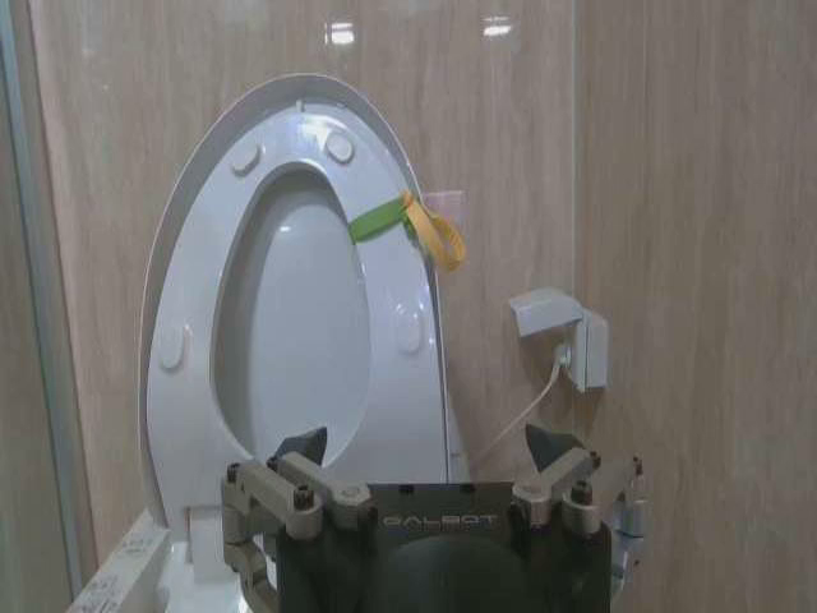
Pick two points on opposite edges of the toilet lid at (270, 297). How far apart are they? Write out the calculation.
Physical size ~ 38.4 cm
Opposite edges: (144, 310), (433, 281)
Apparent size = sqrt((433 - 144)**2 + (310 - 281)**2) = 290 px
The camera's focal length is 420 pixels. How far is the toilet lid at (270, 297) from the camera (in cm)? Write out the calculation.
Distance = focal length * physical size / apparent size = 420 * 38.4 / 290 = 55.6 cm
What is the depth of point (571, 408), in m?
0.846
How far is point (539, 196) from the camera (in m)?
0.850
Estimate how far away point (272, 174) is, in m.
0.571
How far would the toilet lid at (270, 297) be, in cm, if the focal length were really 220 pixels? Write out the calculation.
Distance = focal length * physical size / apparent size = 220 * 38.4 / 290 = 29.1 cm
